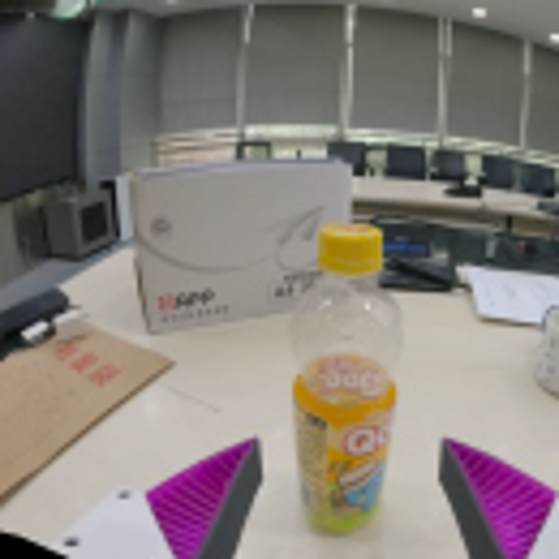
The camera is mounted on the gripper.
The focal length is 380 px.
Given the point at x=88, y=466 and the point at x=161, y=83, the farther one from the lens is the point at x=161, y=83.
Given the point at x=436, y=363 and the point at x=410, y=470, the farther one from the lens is the point at x=436, y=363.
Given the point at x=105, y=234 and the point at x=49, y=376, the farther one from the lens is the point at x=105, y=234.
